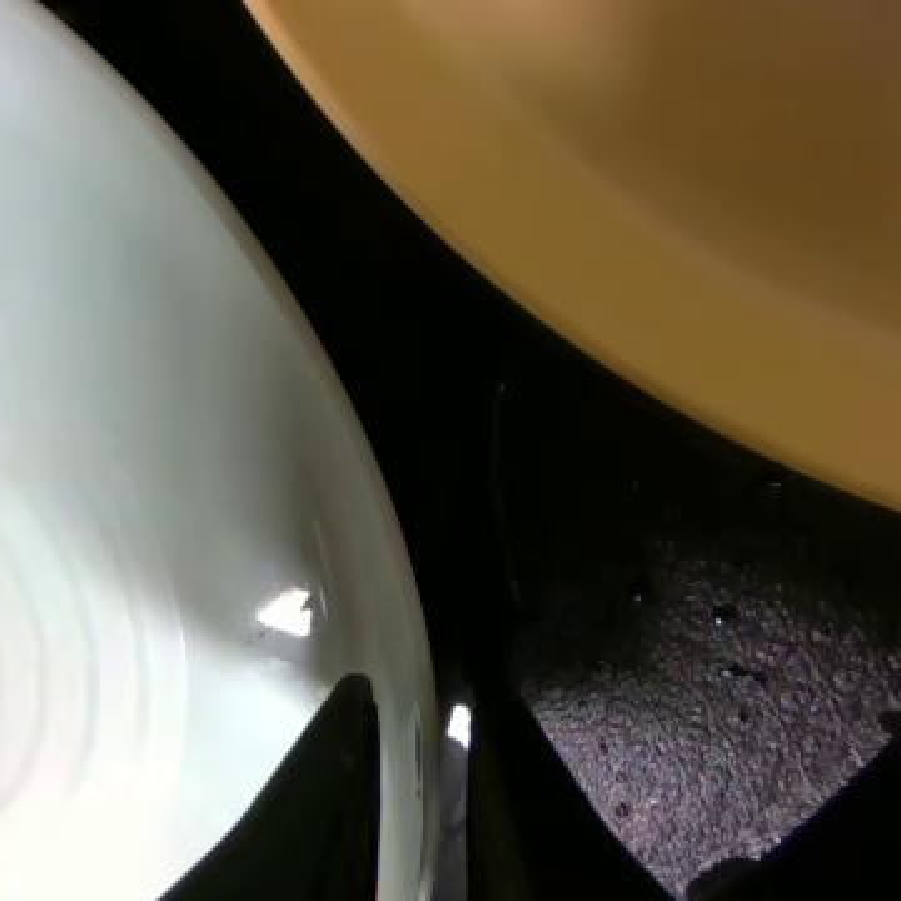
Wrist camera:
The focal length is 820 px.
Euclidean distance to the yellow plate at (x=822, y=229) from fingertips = 6.9 centimeters
